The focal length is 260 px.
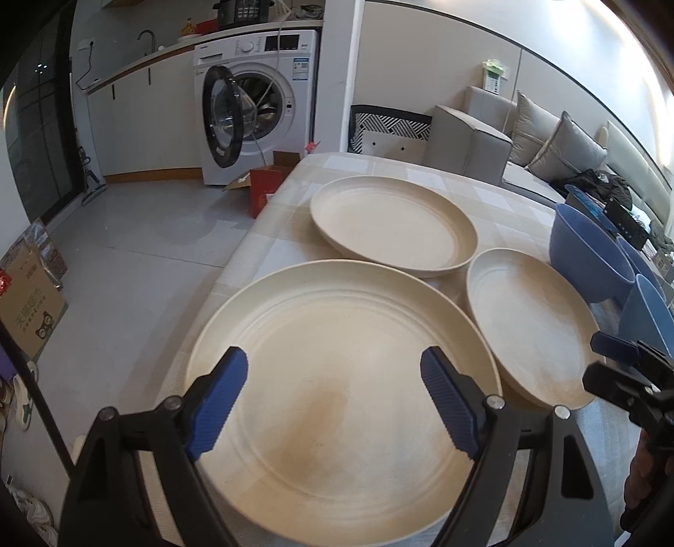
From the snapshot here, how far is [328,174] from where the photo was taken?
15.69 inches

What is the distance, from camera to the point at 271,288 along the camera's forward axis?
188 millimetres

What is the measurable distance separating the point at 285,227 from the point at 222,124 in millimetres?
1087

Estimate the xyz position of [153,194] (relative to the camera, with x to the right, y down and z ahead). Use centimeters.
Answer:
(-111.7, -52.7, 123.8)

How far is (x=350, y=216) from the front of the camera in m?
0.308

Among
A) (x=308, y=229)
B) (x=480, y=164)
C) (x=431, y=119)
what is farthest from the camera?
(x=431, y=119)

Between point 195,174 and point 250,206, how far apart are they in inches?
23.45

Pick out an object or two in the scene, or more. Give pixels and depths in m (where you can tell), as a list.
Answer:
- beige checked cloth (497, 198): 0.431 m
- white front-loading washing machine (261, 105)

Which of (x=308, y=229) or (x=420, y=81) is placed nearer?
(x=308, y=229)

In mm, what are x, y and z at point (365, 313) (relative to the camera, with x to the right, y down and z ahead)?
(24, 27, 203)

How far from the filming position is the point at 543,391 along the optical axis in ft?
0.489

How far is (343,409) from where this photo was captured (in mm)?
146

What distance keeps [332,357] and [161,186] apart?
5.641 ft

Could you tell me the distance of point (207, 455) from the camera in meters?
0.102

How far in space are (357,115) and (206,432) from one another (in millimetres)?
1713

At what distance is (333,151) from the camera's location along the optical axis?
3.702 feet

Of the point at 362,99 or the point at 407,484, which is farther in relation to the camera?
the point at 362,99

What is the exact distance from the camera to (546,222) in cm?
39.7
